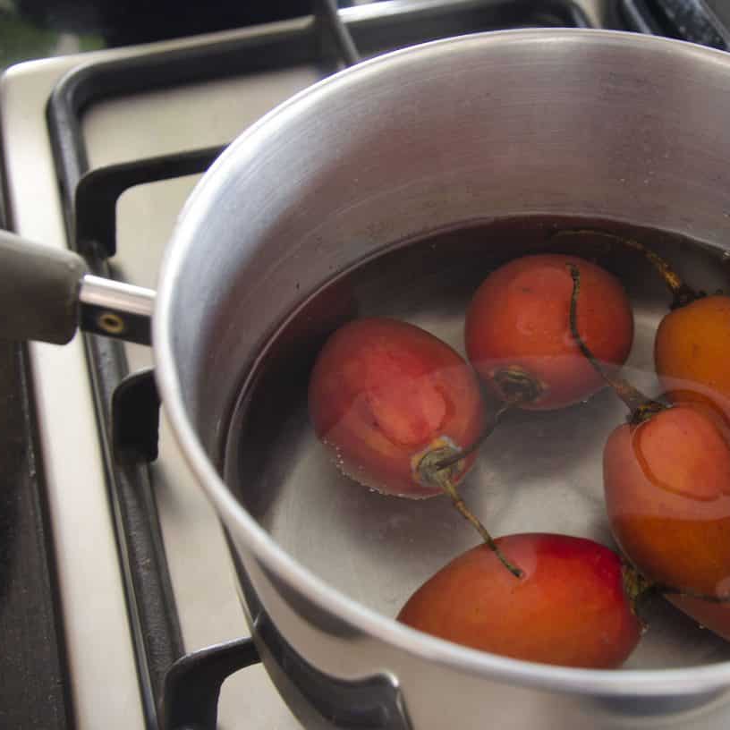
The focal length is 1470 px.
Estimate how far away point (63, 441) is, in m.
0.422
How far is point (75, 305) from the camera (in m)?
0.346
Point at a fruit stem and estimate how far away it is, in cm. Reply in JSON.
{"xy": [612, 380], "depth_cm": 43.2}
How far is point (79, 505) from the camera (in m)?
0.409
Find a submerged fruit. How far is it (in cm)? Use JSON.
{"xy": [691, 511], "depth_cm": 37.4}
